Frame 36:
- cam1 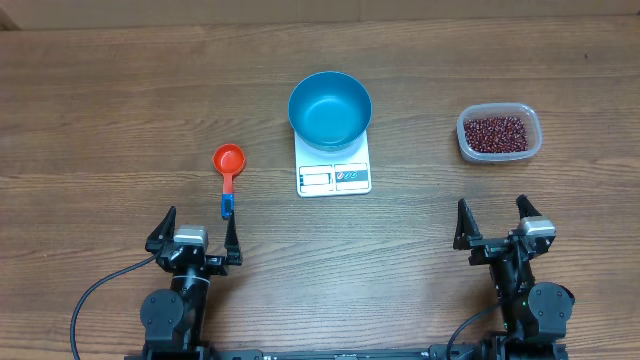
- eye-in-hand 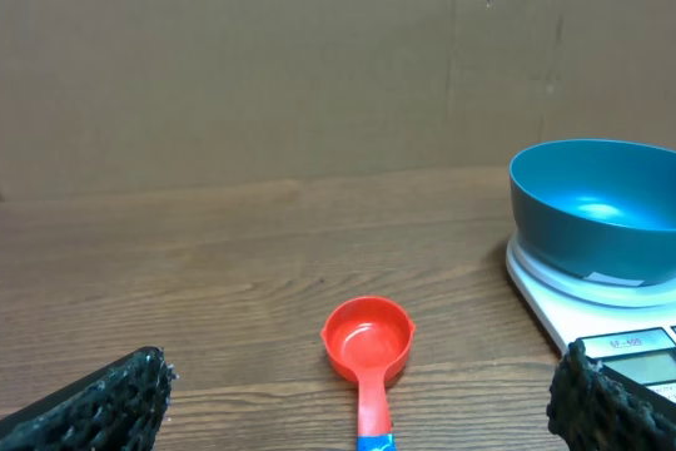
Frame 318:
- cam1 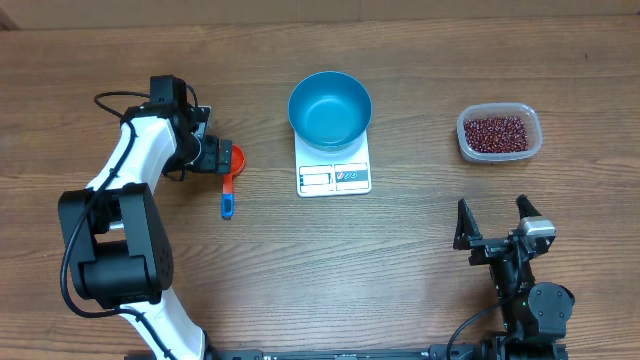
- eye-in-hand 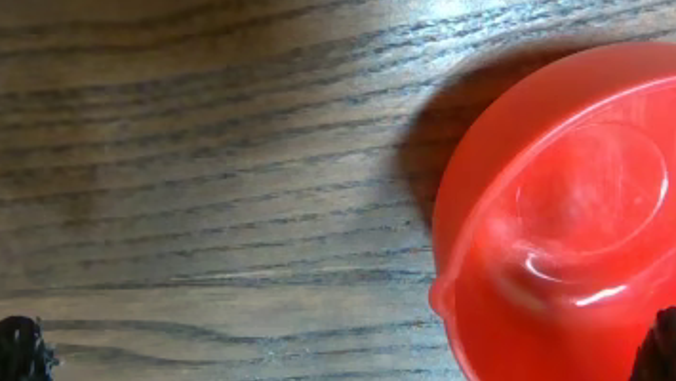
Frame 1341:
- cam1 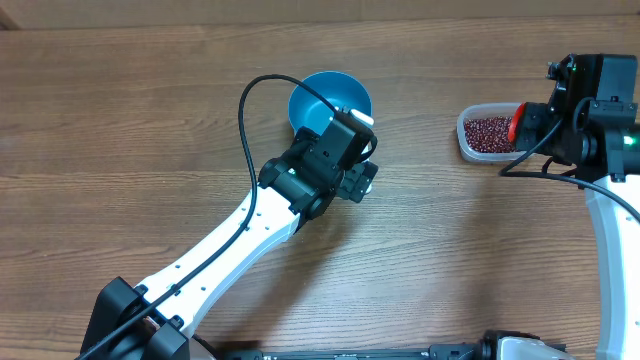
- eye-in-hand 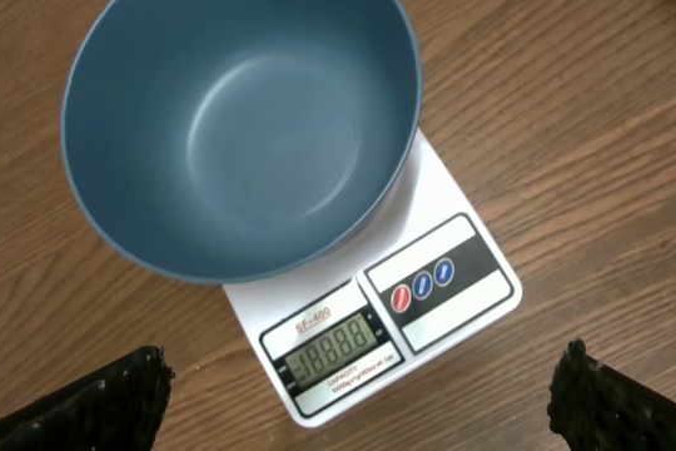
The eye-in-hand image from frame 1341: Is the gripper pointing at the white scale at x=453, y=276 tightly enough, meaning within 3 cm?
Nope
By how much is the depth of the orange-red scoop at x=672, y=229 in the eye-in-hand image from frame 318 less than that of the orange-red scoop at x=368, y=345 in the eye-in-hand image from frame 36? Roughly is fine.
20 cm
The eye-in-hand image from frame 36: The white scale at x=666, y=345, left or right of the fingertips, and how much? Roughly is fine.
21 cm right
